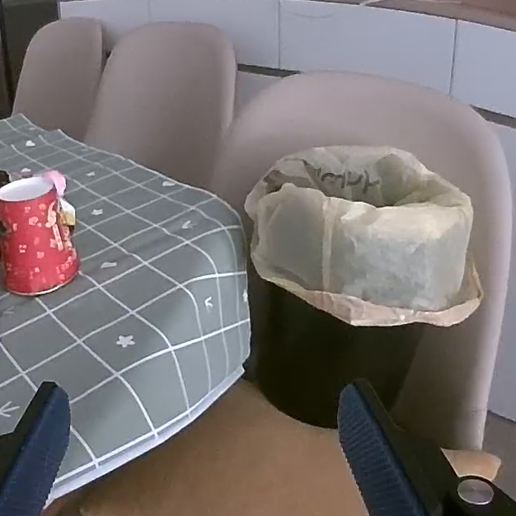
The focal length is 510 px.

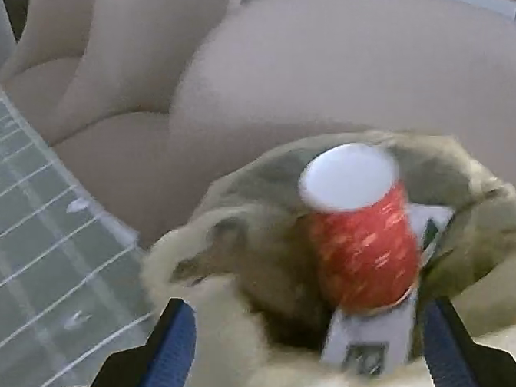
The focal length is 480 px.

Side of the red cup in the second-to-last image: left.
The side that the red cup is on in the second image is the right.
